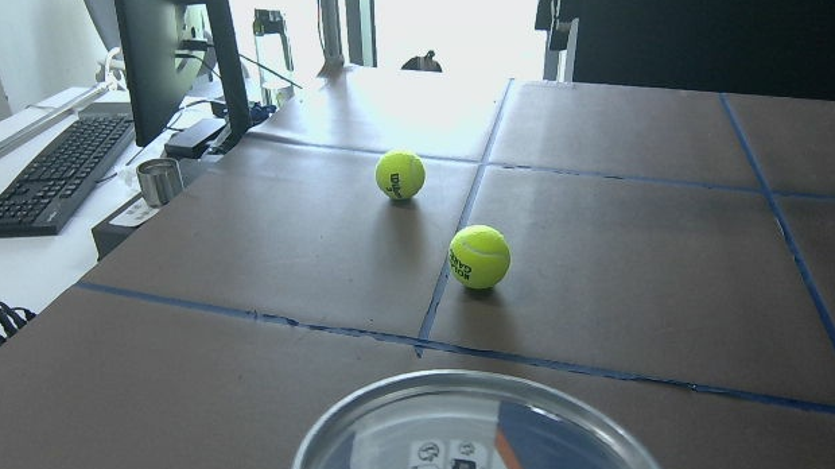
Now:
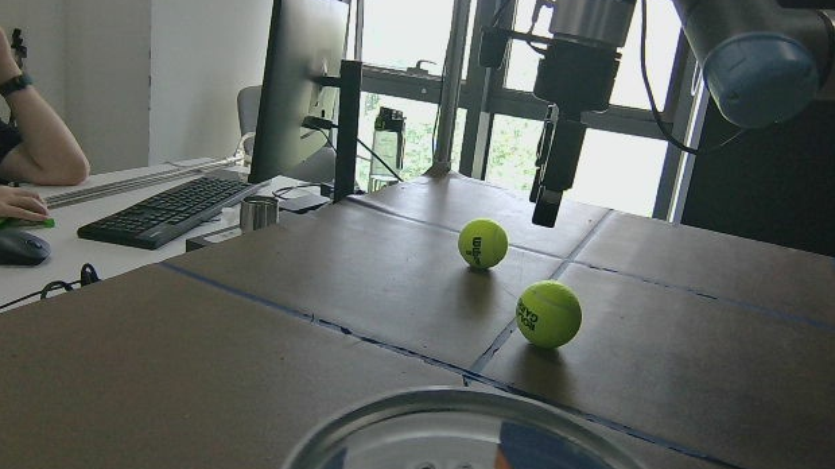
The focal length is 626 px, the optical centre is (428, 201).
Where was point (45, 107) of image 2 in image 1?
out of view
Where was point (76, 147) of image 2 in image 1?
out of view
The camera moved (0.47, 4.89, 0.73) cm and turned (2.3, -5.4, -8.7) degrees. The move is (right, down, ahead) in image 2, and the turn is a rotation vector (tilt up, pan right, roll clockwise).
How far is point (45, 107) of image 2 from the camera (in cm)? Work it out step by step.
Match in image 1: out of view, so can't triangulate
Depth by eye ≈ 126.1 cm
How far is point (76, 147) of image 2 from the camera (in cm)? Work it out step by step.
Match in image 1: out of view, so can't triangulate
Depth by eye ≈ 130.9 cm
